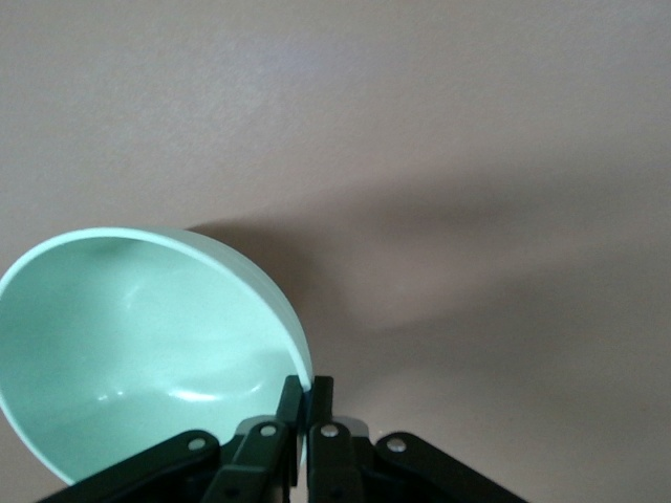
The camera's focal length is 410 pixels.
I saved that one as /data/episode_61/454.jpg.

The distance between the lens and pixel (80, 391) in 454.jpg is 0.180 meters.
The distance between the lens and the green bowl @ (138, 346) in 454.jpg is 0.193 meters.
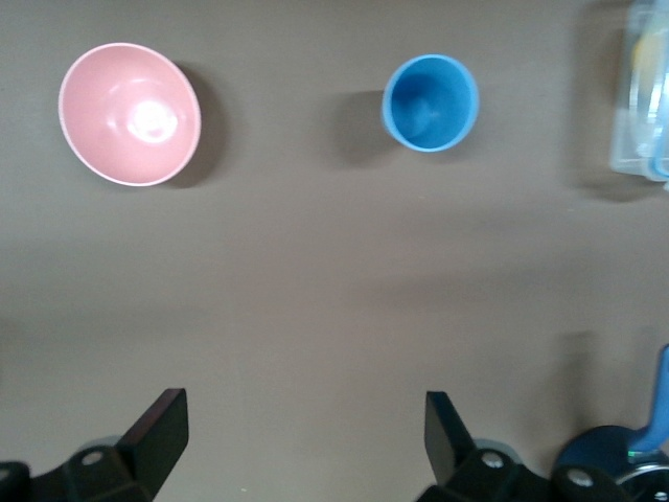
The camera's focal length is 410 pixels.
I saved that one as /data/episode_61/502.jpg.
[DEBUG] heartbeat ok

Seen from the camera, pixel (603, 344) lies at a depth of 0.544 meters.
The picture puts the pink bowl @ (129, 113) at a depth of 0.437 meters.
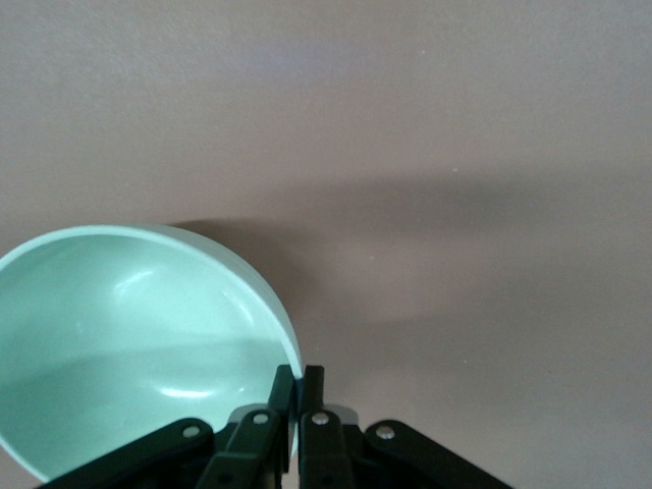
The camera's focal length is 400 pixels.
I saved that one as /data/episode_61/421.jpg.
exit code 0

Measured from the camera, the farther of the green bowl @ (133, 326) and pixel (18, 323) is the green bowl @ (133, 326).
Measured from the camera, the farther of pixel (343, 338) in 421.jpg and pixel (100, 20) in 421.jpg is pixel (343, 338) in 421.jpg.
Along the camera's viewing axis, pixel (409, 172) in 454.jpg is 0.192 meters out.
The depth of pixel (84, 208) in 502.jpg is 0.467 meters.
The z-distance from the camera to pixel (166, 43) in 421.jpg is 0.167 meters.
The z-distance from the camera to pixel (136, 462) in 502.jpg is 0.112 meters.
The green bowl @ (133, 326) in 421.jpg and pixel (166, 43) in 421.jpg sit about 0.129 meters from each other.
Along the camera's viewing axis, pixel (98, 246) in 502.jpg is 0.478 meters out.
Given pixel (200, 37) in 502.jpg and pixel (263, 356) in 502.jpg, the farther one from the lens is pixel (263, 356) in 502.jpg.
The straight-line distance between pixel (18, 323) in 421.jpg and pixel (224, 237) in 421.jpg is 0.089 meters.
